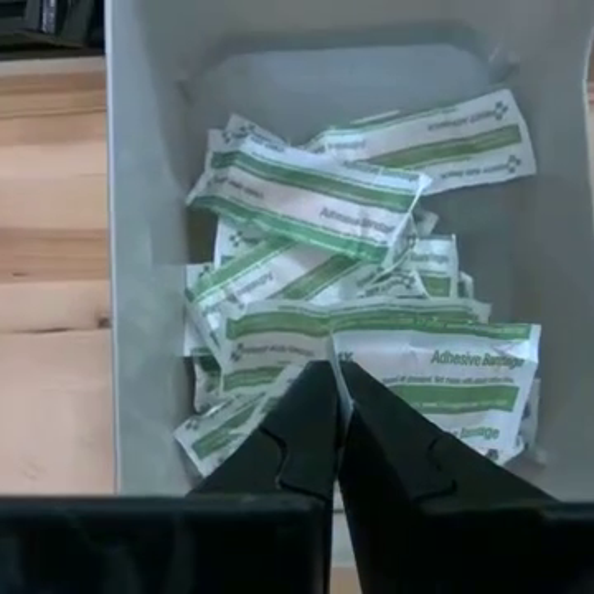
- Is pulling the green-white strip packet located at (312, 198) to the left in the photo a way to move it away from the white packet located at (462, 141)?
1) no
2) yes
- 2
- Suppose the white packet located at (462, 141) is dragged straight away from the green-white strip packet located at (312, 198). Which way does it move in the camera's view, right or left?
1) left
2) right
- 2
